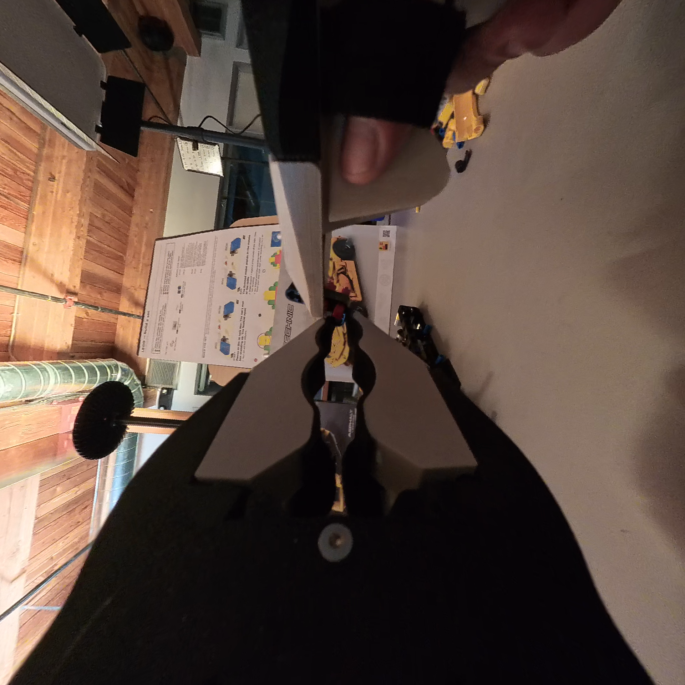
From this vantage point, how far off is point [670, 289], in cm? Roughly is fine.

9cm

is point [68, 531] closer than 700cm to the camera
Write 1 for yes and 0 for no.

1

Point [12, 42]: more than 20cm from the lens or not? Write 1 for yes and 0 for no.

1

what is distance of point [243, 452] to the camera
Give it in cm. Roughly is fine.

7cm

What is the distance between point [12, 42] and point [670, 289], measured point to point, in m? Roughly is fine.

0.83m

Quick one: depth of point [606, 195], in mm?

114mm

